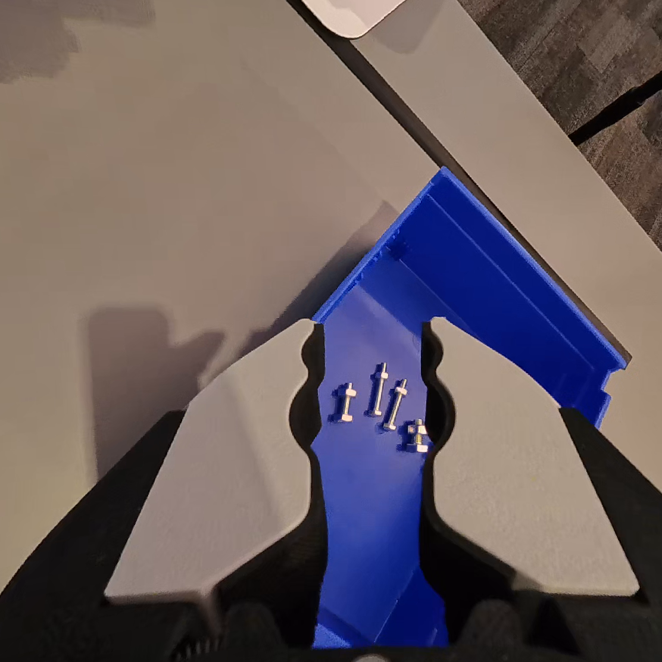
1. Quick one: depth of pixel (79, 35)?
37.0 cm
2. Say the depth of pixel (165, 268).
35.6 cm
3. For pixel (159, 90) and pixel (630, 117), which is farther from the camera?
pixel (630, 117)
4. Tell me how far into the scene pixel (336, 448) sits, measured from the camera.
36.8 cm
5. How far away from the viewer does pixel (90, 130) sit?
35.9 cm
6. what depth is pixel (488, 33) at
158.6 cm
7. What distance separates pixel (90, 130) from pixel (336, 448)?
28.5 cm
